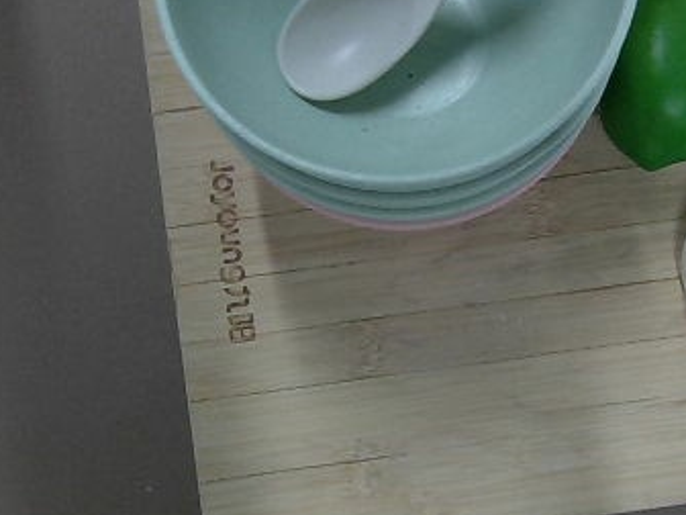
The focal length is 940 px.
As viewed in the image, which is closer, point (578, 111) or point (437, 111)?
point (578, 111)

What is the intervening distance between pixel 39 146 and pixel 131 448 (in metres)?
0.124

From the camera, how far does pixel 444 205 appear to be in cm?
27.5

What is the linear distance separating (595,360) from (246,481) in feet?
0.456

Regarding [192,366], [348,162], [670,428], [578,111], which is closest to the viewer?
[578,111]

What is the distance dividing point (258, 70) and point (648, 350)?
174 millimetres

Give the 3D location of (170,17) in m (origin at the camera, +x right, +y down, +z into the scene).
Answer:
(-0.046, -0.065, 0.266)

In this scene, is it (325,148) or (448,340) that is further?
(448,340)

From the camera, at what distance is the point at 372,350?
1.168 ft

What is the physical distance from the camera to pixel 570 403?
1.136 ft

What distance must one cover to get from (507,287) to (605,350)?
4.4 centimetres

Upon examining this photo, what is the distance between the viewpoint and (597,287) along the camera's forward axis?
0.349 m

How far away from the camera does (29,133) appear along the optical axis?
390 millimetres

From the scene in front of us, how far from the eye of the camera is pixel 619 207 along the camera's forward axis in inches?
13.84

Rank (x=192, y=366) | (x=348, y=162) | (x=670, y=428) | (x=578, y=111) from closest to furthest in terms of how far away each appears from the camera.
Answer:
(x=578, y=111), (x=348, y=162), (x=670, y=428), (x=192, y=366)

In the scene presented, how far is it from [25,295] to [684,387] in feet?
0.841

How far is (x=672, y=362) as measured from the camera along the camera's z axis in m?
0.343

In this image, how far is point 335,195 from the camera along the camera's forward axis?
0.272 meters

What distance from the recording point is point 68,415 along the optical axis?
376 millimetres

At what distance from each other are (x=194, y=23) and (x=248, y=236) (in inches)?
4.10

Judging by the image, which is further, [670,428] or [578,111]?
[670,428]

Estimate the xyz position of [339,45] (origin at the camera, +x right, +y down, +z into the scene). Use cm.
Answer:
(-0.1, -6.6, 30.4)

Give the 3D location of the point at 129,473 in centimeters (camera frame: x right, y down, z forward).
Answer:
(-8.2, 8.3, 37.1)
